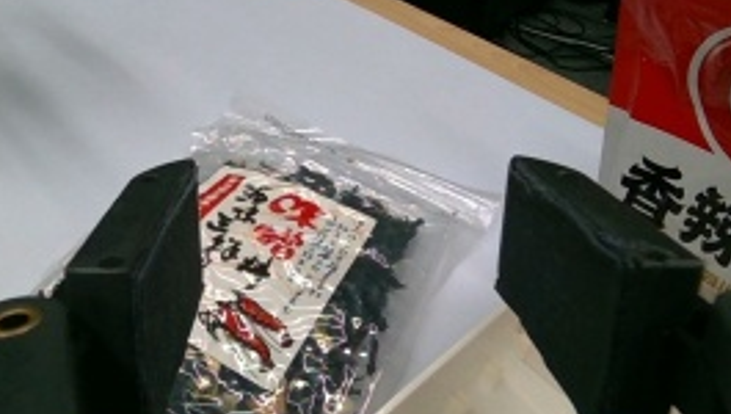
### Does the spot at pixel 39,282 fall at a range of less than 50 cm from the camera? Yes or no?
yes

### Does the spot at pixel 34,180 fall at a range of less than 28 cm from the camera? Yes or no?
no

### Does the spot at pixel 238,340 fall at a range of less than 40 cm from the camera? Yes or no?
yes

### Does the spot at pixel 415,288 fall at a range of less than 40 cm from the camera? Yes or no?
yes

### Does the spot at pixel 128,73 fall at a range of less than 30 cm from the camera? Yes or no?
no

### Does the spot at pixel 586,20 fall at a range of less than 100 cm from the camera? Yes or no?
no

